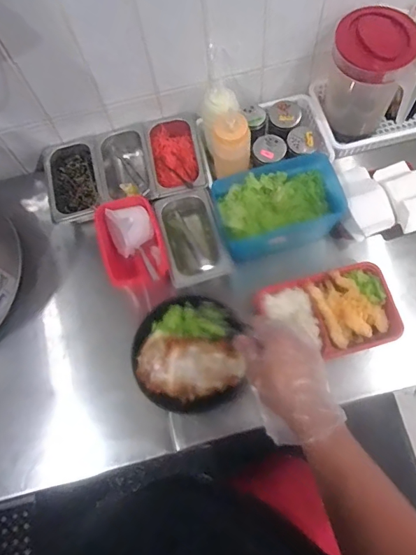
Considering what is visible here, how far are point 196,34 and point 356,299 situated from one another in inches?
20.70

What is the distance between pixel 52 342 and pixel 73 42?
0.537 m

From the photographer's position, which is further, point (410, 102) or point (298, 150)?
point (298, 150)

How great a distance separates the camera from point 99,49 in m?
0.752

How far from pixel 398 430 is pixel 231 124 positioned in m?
1.226

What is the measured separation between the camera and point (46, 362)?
865 mm

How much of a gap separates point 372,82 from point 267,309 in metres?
0.423

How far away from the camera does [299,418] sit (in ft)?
1.627

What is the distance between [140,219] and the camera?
2.666ft

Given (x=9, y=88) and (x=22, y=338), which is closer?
(x=9, y=88)

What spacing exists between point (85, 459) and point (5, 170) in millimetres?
627

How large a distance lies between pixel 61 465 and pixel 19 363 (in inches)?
8.21

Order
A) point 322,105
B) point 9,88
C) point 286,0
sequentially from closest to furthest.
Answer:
1. point 286,0
2. point 9,88
3. point 322,105

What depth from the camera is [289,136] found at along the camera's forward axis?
32.92 inches

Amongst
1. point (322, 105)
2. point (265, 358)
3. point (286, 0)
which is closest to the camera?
point (265, 358)

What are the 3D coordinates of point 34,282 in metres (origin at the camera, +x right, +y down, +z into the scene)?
(-0.357, 0.010, 0.937)

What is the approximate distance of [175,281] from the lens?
779mm

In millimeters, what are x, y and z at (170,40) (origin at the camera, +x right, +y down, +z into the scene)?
(-64, -408, 751)

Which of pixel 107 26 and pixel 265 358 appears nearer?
pixel 265 358

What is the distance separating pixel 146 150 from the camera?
0.920 meters

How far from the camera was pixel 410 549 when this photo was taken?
1.315 ft

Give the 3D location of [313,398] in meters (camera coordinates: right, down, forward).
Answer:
(0.118, 0.135, 0.504)

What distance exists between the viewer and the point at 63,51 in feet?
2.430
